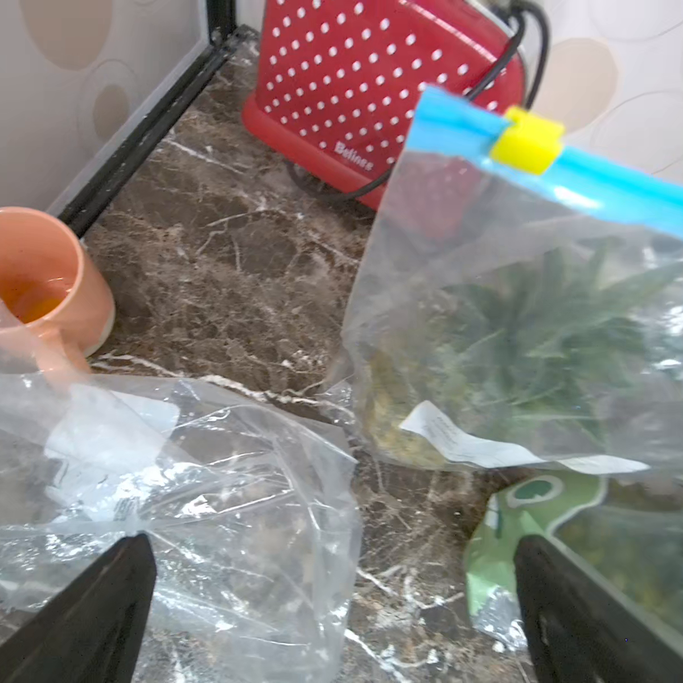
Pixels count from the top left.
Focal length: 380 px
- wrist cam up-down from the tool axis to the bag at <602, 321> (m): up 0.033
- the bag at <602, 321> depth (m): 0.134
- lateral correction for the bag at <602, 321>: right
